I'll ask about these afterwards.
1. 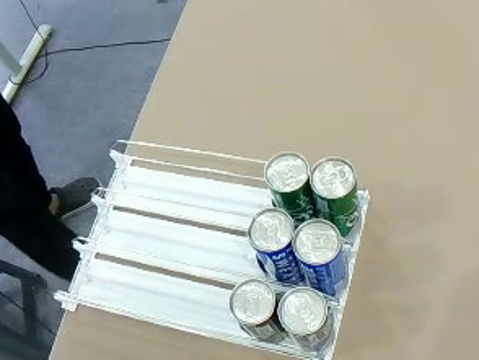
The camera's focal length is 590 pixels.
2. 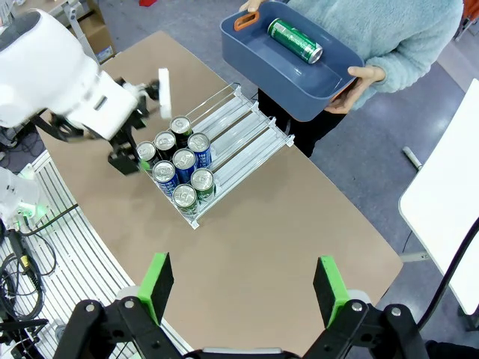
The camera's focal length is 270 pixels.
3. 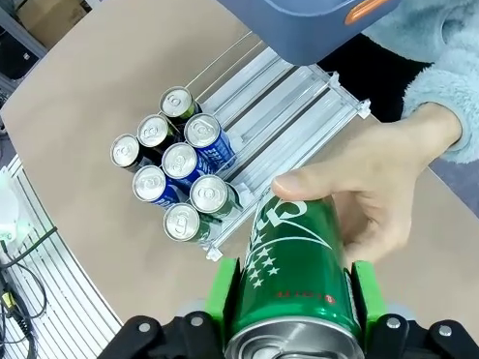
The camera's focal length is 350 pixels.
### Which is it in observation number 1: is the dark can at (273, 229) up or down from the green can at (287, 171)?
Down

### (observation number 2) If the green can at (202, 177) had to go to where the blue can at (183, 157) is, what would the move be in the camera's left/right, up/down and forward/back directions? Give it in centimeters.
4.4 cm to the left / 4.6 cm up / 1.0 cm forward

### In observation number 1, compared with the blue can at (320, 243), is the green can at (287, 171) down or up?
Up

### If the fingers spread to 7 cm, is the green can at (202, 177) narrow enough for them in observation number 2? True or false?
True

